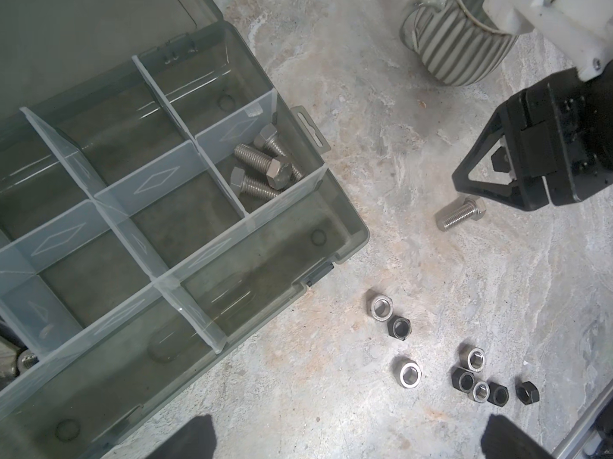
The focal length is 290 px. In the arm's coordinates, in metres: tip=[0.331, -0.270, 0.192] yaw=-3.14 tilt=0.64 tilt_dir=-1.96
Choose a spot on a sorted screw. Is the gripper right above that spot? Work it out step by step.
Sorted screw: at (244, 184)
Going straight down, the gripper lands at: (292, 345)
Error right in the image ~ -0.046 m
Error up in the image ~ 0.130 m
Image right, in the arm's axes = (cos(yaw), sin(yaw)) = (cos(-3.14), sin(-3.14)) = (-1.000, -0.002)
Image up, in the arm's axes = (-sin(yaw), cos(yaw)) = (0.002, -1.000)
Move = error right * image right + error up * image up = -0.046 * (-1.000, -0.002) + 0.130 * (0.002, -1.000) = (0.046, -0.130) m
Target = tip + move = (0.331, -0.270) + (0.046, -0.130) = (0.377, -0.400) m
Length of the move = sqrt(0.046**2 + (-0.130)**2) = 0.138 m
Lined up (within 0.02 m)? 0.138 >= 0.02, so no
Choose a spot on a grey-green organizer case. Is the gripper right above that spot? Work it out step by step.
Grey-green organizer case: at (109, 196)
Going straight down, the gripper lands at: (292, 345)
Error right in the image ~ -0.129 m
Error up in the image ~ 0.104 m
Image right, in the arm's axes = (cos(yaw), sin(yaw)) = (cos(-3.14), sin(-3.14)) = (-1.000, -0.002)
Image up, in the arm's axes = (-sin(yaw), cos(yaw)) = (0.002, -1.000)
Move = error right * image right + error up * image up = -0.129 * (-1.000, -0.002) + 0.104 * (0.002, -1.000) = (0.129, -0.104) m
Target = tip + move = (0.331, -0.270) + (0.129, -0.104) = (0.460, -0.374) m
Length of the move = sqrt(0.129**2 + (-0.104)**2) = 0.166 m
Lined up (within 0.02 m)? 0.166 >= 0.02, so no
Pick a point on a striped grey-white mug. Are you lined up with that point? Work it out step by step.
Striped grey-white mug: at (456, 40)
Going straight down, the gripper lands at: (292, 345)
Error right in the image ~ 0.139 m
Error up in the image ~ 0.266 m
Image right, in the arm's axes = (cos(yaw), sin(yaw)) = (cos(-3.14), sin(-3.14)) = (-1.000, -0.002)
Image up, in the arm's axes = (-sin(yaw), cos(yaw)) = (0.002, -1.000)
Move = error right * image right + error up * image up = 0.139 * (-1.000, -0.002) + 0.266 * (0.002, -1.000) = (-0.138, -0.266) m
Target = tip + move = (0.331, -0.270) + (-0.138, -0.266) = (0.193, -0.536) m
Length of the move = sqrt((-0.138)**2 + (-0.266)**2) = 0.300 m
Lined up (within 0.02 m)? 0.300 >= 0.02, so no
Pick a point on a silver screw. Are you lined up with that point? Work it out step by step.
Silver screw: at (473, 209)
Going straight down, the gripper lands at: (292, 345)
Error right in the image ~ 0.196 m
Error up in the image ~ 0.133 m
Image right, in the arm's axes = (cos(yaw), sin(yaw)) = (cos(-3.14), sin(-3.14)) = (-1.000, -0.002)
Image up, in the arm's axes = (-sin(yaw), cos(yaw)) = (0.002, -1.000)
Move = error right * image right + error up * image up = 0.196 * (-1.000, -0.002) + 0.133 * (0.002, -1.000) = (-0.196, -0.133) m
Target = tip + move = (0.331, -0.270) + (-0.196, -0.133) = (0.135, -0.403) m
Length of the move = sqrt((-0.196)**2 + (-0.133)**2) = 0.237 m
Lined up (within 0.02 m)? 0.237 >= 0.02, so no
